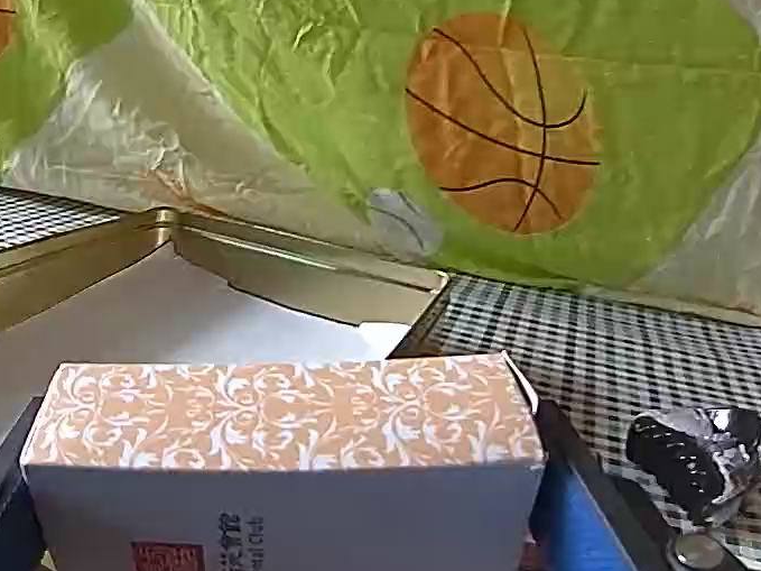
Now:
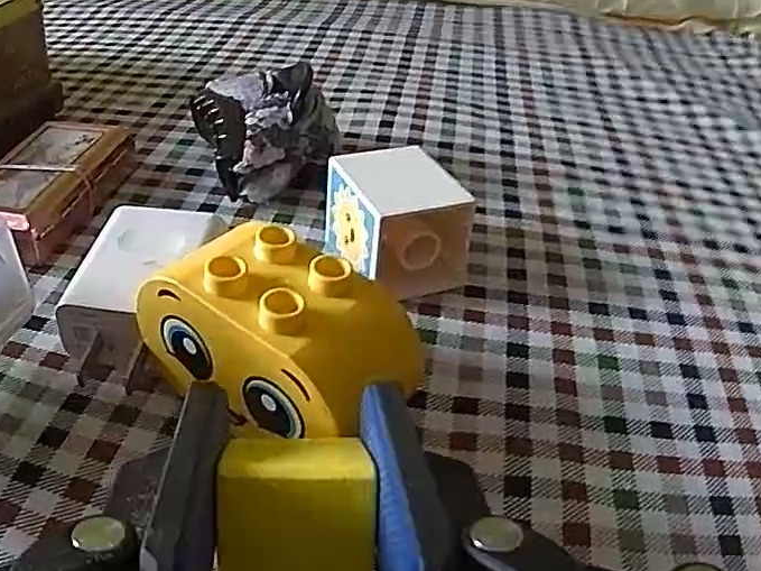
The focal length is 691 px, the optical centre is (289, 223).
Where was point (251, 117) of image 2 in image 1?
[720, 457]
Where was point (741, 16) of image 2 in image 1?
out of view
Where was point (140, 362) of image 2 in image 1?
out of view
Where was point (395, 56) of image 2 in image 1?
[716, 381]
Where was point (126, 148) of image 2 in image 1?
hidden
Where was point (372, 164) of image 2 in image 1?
out of view
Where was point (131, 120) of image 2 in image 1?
hidden
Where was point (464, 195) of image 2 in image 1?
out of view
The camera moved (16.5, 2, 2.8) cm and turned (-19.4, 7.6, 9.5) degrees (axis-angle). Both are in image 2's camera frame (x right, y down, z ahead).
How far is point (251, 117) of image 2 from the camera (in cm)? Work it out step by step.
Same point in image 1: (720, 457)
Lens distortion: too large to triangulate
Estimated depth: about 24.2 cm
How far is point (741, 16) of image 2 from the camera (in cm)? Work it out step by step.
Same point in image 1: out of view, so can't triangulate
Estimated depth: about 43.0 cm
